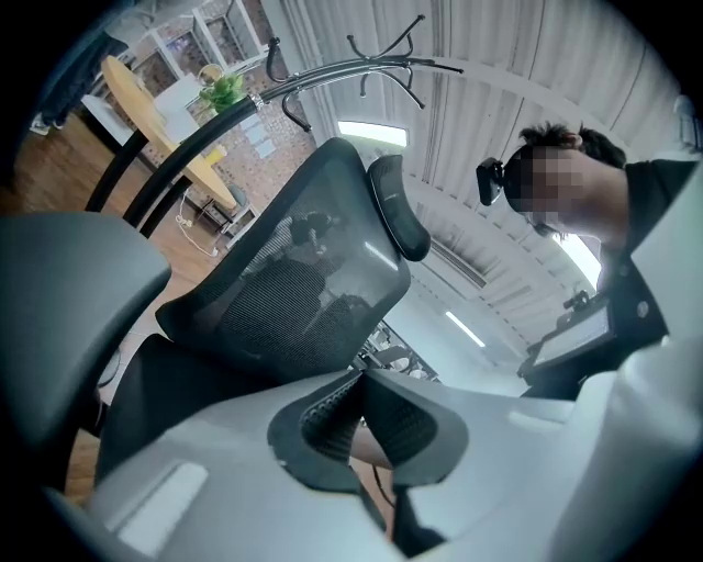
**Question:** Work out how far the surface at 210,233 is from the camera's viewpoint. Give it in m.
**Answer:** I'd say 1.812 m.

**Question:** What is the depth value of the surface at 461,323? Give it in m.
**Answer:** Somewhere near 2.851 m.

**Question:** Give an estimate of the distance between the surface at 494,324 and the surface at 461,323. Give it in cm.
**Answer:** About 62.3 cm.

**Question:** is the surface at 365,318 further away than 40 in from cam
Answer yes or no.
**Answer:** No.

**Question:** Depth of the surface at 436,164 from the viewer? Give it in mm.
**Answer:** The surface at 436,164 sits about 1711 mm away.

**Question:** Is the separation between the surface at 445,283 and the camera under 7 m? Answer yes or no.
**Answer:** Yes.

